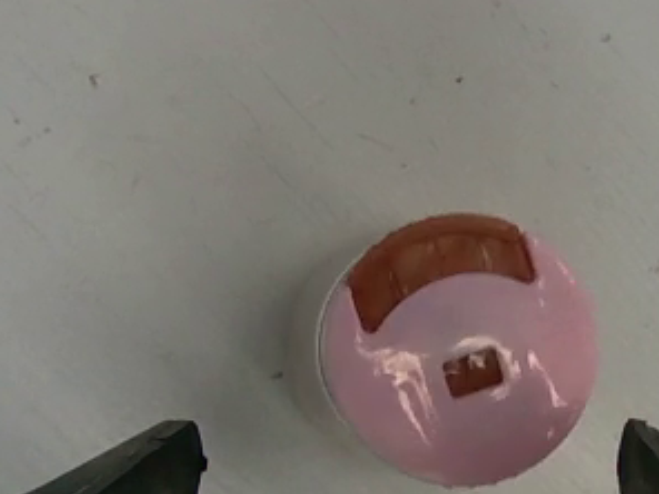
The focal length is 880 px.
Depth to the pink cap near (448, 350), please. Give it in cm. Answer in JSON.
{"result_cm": 13.9}
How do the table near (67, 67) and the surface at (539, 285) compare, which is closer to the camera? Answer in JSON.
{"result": "surface at (539, 285)"}
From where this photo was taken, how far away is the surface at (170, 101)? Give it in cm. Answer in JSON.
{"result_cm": 25.3}
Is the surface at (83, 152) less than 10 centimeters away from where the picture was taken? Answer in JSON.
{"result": false}
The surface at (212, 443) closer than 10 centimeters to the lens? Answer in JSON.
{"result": false}
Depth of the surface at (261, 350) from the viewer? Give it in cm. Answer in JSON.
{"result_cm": 24.9}
